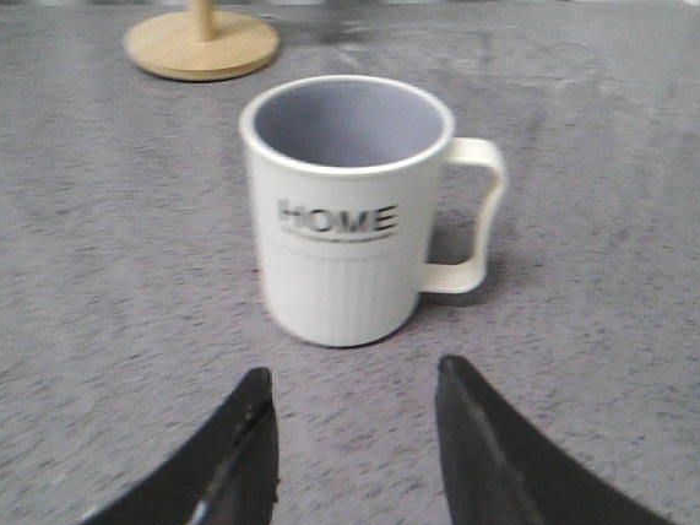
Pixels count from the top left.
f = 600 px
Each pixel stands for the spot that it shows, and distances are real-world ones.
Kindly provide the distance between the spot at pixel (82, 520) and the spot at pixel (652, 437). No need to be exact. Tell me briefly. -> Roughly 22 centimetres.
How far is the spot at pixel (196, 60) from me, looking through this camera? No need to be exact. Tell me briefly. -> Around 49 centimetres.
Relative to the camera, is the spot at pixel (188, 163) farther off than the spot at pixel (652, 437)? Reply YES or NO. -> YES.
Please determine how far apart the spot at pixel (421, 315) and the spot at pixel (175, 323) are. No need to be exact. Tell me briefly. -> Somewhere around 12 centimetres.
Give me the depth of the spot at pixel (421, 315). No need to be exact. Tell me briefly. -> 30 centimetres or so.
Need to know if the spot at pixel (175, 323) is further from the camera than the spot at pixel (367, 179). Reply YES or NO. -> YES.
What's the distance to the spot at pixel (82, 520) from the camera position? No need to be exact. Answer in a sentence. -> Its depth is about 22 centimetres.
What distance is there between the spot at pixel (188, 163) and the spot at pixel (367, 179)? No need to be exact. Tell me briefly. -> 21 centimetres or so.
